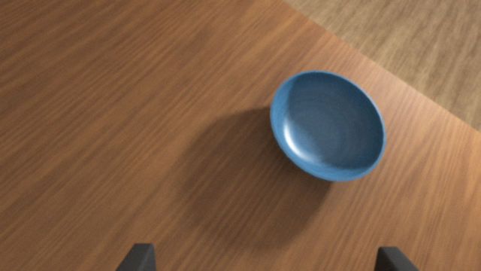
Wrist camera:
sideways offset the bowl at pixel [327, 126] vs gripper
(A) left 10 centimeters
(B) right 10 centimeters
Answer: B
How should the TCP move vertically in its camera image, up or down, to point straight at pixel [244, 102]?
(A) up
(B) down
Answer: A
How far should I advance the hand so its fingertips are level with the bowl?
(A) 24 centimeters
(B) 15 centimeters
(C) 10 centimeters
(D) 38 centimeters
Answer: A
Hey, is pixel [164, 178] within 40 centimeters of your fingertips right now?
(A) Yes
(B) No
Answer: A
